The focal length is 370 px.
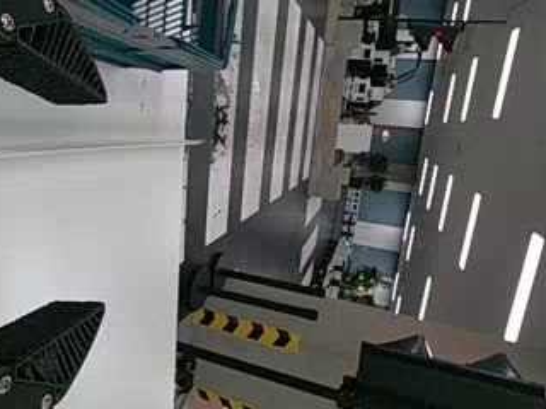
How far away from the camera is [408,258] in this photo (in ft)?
40.499

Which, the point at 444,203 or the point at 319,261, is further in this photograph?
the point at 319,261

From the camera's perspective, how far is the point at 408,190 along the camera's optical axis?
15132 millimetres

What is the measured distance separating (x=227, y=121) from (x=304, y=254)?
509.9 centimetres

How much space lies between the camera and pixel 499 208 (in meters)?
5.089

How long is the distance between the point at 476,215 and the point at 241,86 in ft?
15.479

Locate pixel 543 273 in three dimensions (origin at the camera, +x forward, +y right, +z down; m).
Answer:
(3.594, 2.463, 0.634)

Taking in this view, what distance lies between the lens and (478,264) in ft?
18.050

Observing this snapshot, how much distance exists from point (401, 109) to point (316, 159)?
927.3cm

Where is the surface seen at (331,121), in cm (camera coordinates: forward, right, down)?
(740.5, 113.8, -163.4)

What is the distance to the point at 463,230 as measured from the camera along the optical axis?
6692mm

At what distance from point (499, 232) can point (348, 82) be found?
16.738ft

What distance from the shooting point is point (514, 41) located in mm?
5564

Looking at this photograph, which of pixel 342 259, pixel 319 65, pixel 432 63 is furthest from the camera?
pixel 432 63

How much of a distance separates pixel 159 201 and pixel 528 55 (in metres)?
5.856

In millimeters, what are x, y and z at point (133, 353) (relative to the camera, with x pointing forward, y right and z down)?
(638, -248, 266)

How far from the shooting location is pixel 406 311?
34.768 ft

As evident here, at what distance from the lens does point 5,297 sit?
37.9 cm

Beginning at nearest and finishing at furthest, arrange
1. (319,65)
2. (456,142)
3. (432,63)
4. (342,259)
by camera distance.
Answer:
(319,65)
(456,142)
(342,259)
(432,63)

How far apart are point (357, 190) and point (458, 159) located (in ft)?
25.546

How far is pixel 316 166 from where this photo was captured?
22.689 ft

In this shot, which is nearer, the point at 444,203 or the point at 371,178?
the point at 444,203

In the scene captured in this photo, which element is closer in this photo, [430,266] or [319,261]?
[430,266]
